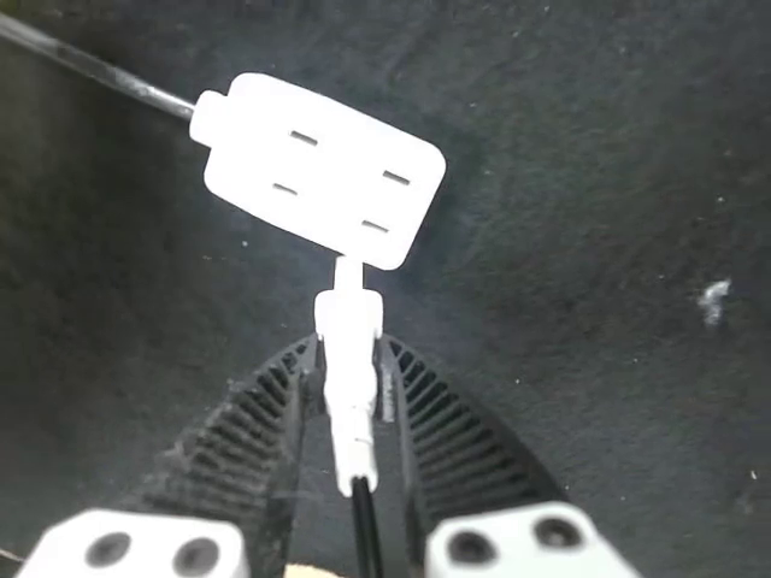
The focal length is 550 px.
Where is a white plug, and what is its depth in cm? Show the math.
Position in the image: (298, 159)
Edges: (194, 115), (424, 215)
Span in pixels = sqrt((424 - 194)^2 + (215 - 115)^2) = 251 px
Actual span: about 5.6 cm
Distance = focal length * actual span / span in pixels = 550 * 5.6 / 251 = 12.3 cm
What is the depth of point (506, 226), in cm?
14.3
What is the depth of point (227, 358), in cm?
16.3
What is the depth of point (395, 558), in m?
0.197
